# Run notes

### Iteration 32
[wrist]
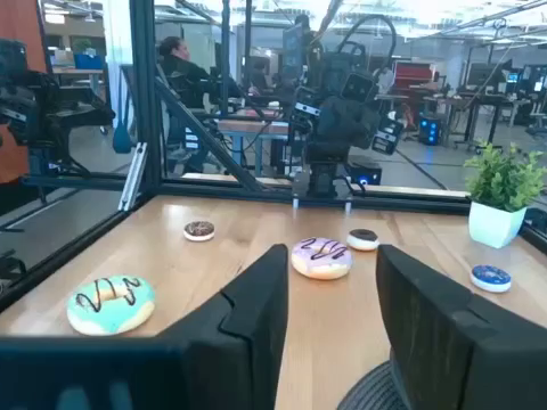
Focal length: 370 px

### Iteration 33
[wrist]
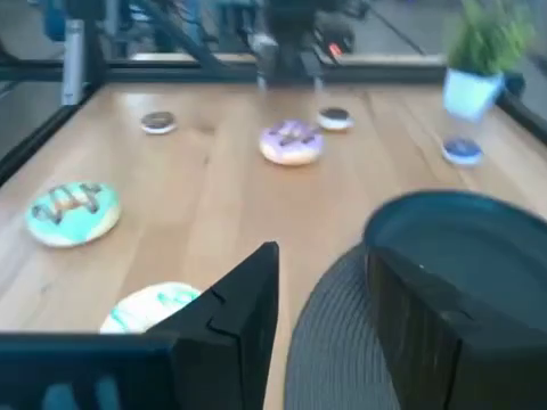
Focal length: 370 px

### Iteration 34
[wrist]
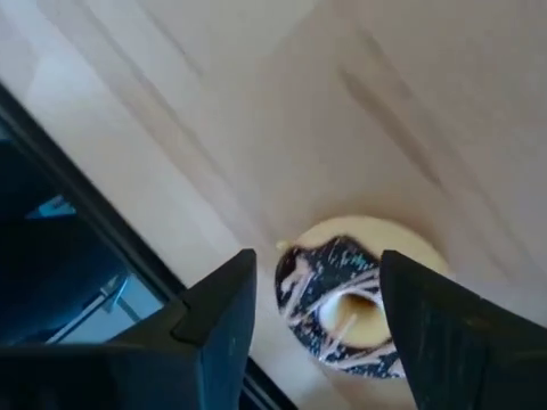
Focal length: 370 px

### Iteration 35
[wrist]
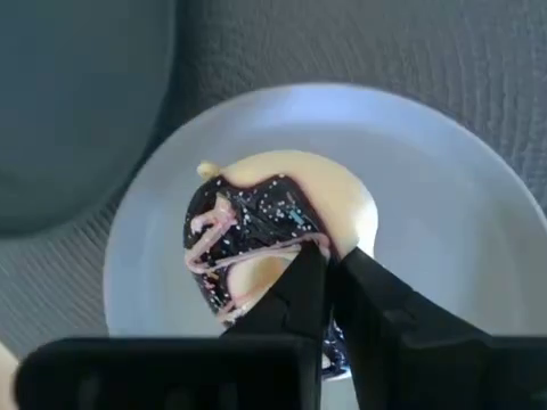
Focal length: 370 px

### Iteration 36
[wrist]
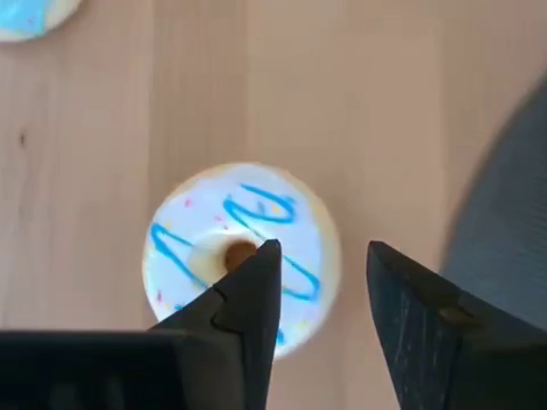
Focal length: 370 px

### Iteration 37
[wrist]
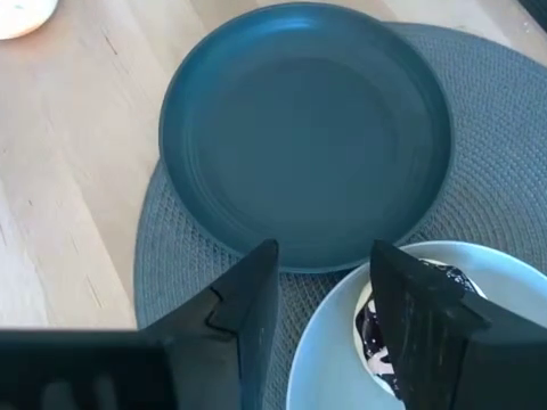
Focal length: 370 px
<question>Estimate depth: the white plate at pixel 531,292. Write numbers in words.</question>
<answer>two hundred twenty-three millimetres</answer>
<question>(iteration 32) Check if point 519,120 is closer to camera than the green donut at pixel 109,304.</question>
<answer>no</answer>
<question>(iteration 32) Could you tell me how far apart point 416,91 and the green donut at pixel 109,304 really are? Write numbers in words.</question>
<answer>four thousand three hundred fifty-six millimetres</answer>
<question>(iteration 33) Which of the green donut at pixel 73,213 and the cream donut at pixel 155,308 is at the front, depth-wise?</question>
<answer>the cream donut</answer>
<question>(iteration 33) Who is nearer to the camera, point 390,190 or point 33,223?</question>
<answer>point 33,223</answer>
